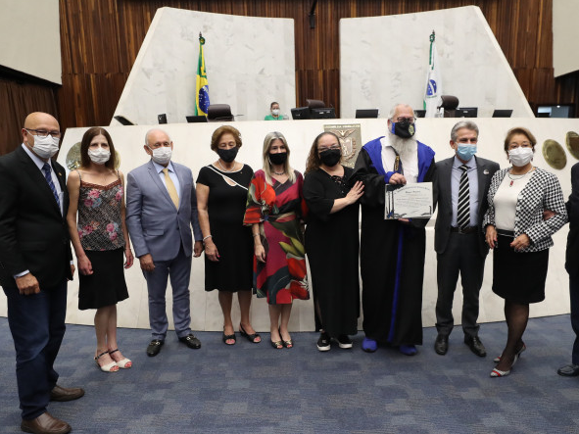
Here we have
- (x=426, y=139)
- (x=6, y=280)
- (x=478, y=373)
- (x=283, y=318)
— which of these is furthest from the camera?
(x=426, y=139)

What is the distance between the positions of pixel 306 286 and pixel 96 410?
149 centimetres

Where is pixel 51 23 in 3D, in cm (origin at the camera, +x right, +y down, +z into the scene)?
(-552, -449, 1032)

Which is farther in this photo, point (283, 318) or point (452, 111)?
point (452, 111)

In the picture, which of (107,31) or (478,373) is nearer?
(478,373)

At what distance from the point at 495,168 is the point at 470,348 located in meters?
1.26

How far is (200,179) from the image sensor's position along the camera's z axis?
3.07 meters

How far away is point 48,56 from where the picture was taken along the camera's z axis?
10.2m

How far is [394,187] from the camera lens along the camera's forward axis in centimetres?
275

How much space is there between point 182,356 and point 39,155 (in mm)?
1619

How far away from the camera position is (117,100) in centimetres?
1095

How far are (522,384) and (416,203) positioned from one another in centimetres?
124

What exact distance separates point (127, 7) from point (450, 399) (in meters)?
11.4

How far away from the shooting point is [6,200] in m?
2.01

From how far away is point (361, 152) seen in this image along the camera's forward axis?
2.95 meters

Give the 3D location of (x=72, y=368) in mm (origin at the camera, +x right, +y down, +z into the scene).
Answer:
(-1453, 1023, 2921)

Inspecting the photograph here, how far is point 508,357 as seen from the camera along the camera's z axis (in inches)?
103

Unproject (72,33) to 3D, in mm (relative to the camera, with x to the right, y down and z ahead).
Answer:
(-5246, -4411, 10725)

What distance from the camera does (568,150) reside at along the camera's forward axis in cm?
561

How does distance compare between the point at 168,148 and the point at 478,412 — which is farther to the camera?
the point at 168,148

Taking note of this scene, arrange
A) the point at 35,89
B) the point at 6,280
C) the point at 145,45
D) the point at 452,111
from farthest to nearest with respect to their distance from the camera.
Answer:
the point at 35,89, the point at 145,45, the point at 452,111, the point at 6,280

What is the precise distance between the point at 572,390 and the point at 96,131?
316cm

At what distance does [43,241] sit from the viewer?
2.14m
